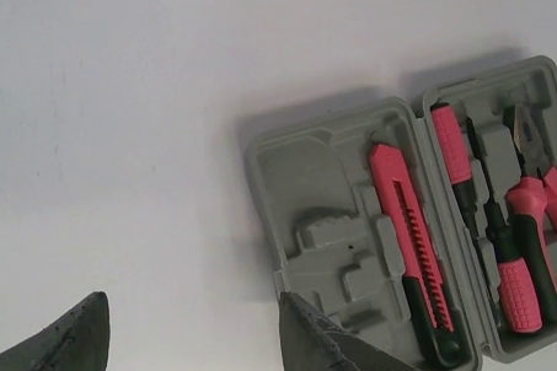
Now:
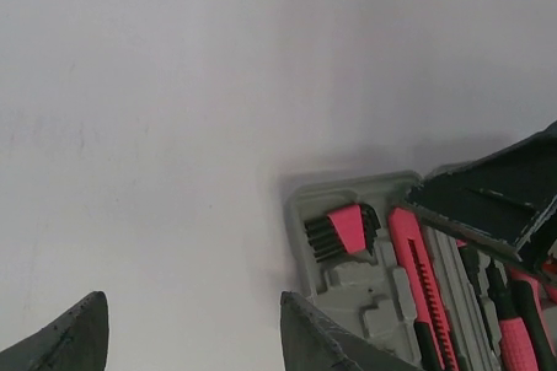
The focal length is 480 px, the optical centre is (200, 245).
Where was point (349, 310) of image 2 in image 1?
[327, 272]
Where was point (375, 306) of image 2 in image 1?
[357, 265]
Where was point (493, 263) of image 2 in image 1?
[493, 198]
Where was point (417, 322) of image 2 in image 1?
[405, 277]
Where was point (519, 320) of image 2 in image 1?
[521, 260]
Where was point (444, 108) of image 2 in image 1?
[433, 10]
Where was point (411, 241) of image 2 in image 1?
[397, 183]
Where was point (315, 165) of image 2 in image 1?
[278, 100]
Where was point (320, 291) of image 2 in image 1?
[291, 256]
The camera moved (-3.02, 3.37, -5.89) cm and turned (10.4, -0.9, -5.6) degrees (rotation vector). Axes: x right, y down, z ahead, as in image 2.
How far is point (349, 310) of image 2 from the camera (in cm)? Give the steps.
Same point in image 1: (327, 272)
Lens distortion: small
With the camera's turn undone = (327, 272) rotated by (-10.4, 0.9, 5.6) degrees = (331, 375)
Parallax in y = 375 - 310 = 65 px
Pixels from centre = 375 - 245 = 130 px
Depth = (focal length × move down - pixels from centre × move ahead) / parallax = (480 × 3.37 - 130 × (-5.89)) / 65 = (1617.6 - (-765.7)) / 65 = 2383.3 / 65 = 36.7 cm
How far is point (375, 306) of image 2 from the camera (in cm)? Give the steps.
Same point in image 1: (357, 265)
Lens distortion: small
With the camera's turn undone = (357, 265) rotated by (-10.4, 0.9, 5.6) degrees = (363, 370)
Parallax in y = 370 - 306 = 64 px
Pixels from centre = 370 - 245 = 125 px
Depth = (focal length × move down - pixels from centre × move ahead) / parallax = (480 × 3.37 - 125 × (-5.89)) / 64 = (1617.6 - (-736.25)) / 64 = 2353.85 / 64 = 36.8 cm
